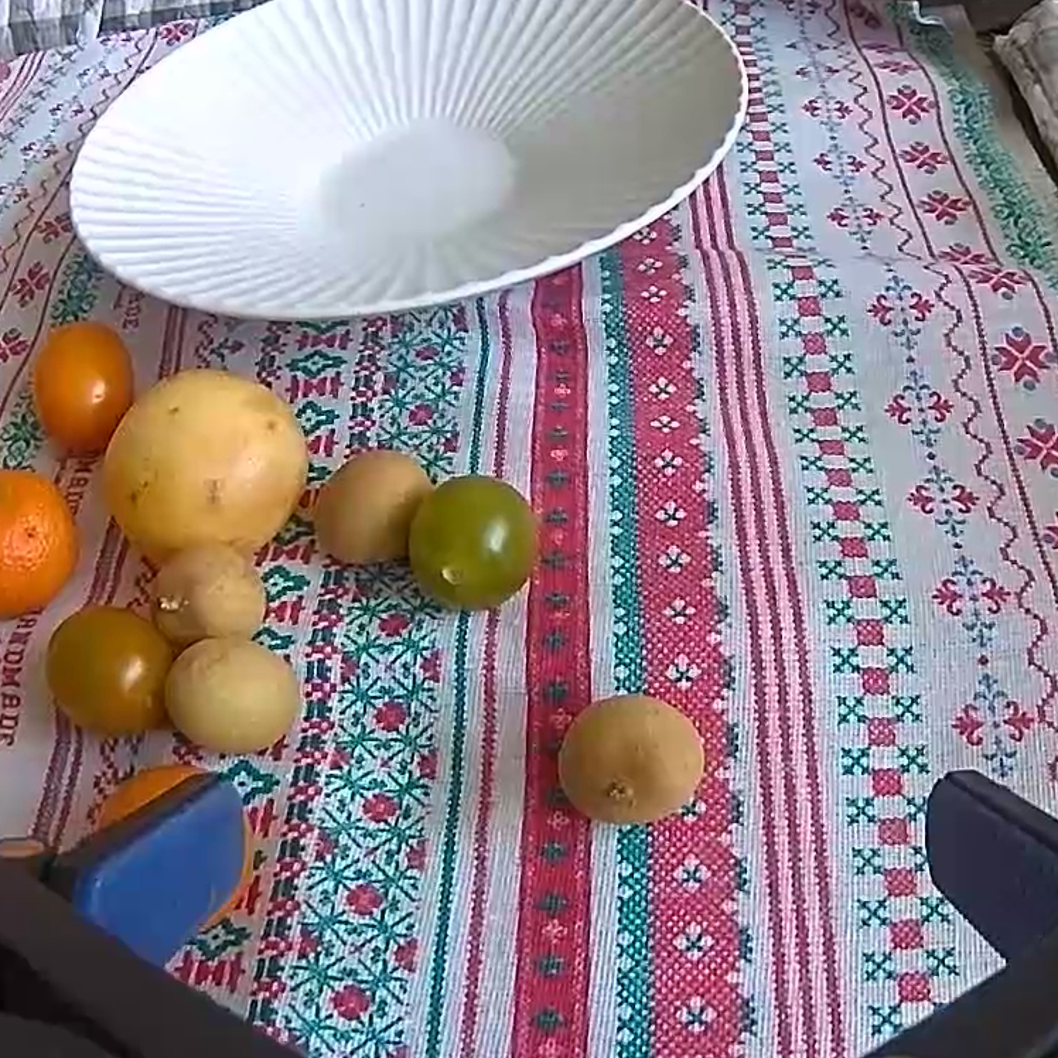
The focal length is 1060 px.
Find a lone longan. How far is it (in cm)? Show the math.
Position in the image: (631, 758)
Opposite edges: (556, 760), (706, 760)
Size in pixels = 706 − 556 = 150 px
True size ≈ 2.9 cm
Depth = focal length × true size / size in pixels = 1060 × 2.9 / 150 = 20.5 cm
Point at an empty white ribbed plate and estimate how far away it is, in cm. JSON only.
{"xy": [408, 136], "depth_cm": 34.5}
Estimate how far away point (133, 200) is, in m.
0.293
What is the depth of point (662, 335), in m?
0.280
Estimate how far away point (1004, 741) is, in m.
0.211
